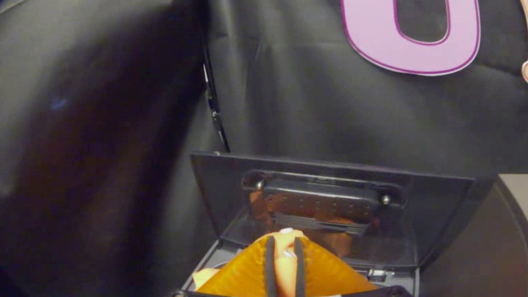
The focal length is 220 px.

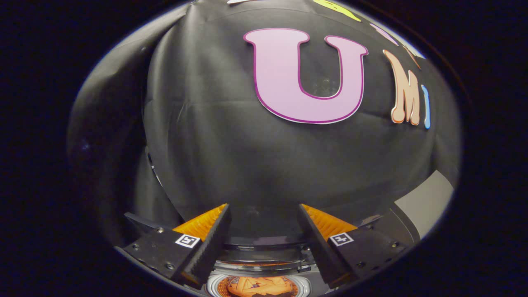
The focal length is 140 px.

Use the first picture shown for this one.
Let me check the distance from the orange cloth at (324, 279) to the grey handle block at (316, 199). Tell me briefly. Looks like 14.9 cm.
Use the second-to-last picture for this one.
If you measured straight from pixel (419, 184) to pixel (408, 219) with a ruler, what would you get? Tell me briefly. Straight line: 6.2 cm.
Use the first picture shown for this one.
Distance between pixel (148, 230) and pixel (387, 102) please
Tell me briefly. About 53.9 cm, straight-line.
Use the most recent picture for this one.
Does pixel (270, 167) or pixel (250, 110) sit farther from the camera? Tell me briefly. It's pixel (270, 167).
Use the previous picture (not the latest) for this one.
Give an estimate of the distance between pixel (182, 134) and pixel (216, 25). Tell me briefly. They're about 23.8 cm apart.
